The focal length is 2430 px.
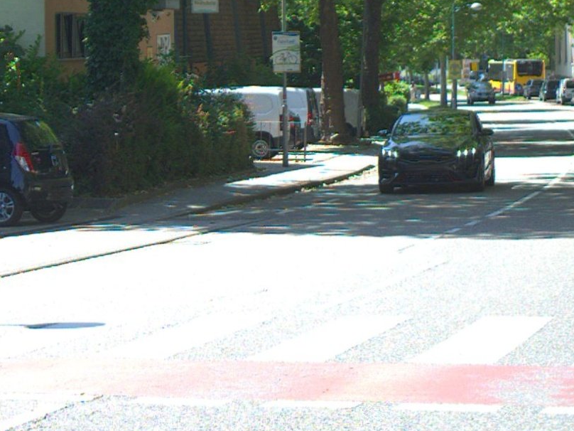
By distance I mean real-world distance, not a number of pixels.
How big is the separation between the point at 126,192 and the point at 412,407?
80.4ft

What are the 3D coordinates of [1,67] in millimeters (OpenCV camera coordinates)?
(-4384, -2246, 37201)

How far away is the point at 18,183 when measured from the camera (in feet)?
109

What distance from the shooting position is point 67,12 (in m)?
46.1

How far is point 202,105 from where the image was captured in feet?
143

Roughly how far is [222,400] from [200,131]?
28.9m

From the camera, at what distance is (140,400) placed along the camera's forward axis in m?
12.9

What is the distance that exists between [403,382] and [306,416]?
149cm

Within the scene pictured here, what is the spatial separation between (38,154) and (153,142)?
5230 mm

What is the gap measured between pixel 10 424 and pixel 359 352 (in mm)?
3929

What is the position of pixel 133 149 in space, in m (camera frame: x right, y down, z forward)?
(-2.31, -1.00, 36.64)

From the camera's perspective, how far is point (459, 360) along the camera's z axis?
14.7 m

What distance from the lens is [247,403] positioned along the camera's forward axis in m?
12.6

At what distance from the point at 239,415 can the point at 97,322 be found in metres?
5.65

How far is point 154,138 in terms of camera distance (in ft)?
125

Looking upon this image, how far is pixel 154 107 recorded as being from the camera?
3862 centimetres

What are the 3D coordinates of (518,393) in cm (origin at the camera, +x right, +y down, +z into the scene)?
(121, 93, 1289)

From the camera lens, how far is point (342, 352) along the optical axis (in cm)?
1531
